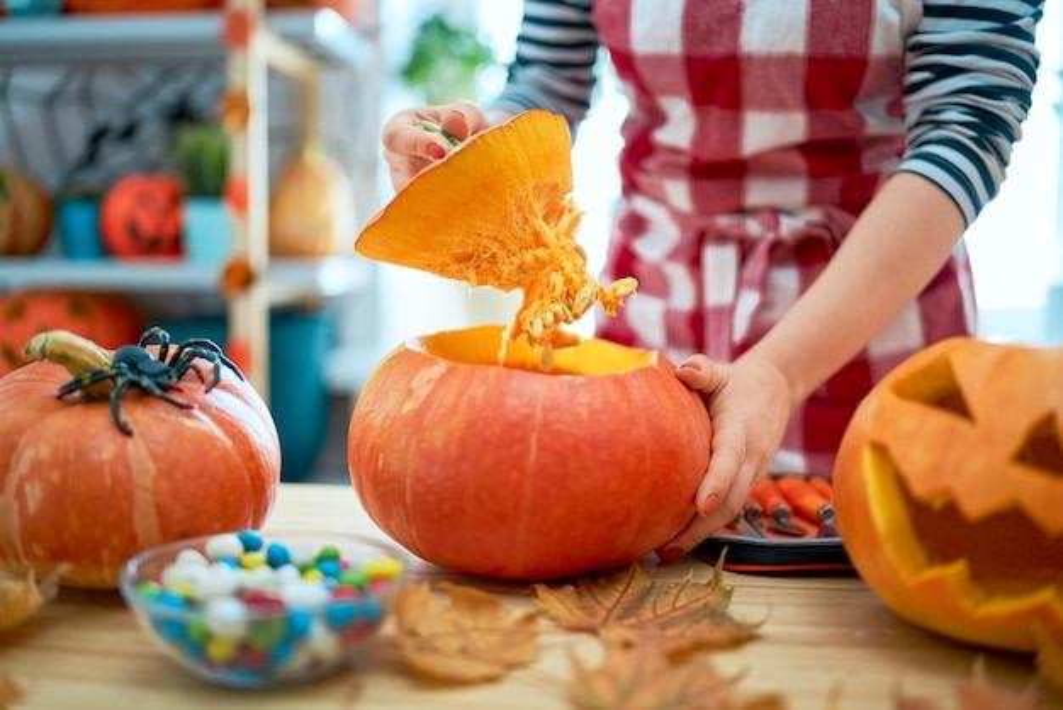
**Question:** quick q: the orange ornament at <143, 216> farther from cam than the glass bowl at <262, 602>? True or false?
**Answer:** true

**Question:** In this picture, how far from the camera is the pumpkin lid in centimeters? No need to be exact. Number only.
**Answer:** 116

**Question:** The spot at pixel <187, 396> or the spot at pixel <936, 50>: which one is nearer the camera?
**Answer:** spot at pixel <187, 396>

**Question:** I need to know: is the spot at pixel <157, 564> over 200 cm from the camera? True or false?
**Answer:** false

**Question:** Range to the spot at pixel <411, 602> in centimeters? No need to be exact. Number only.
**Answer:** 101

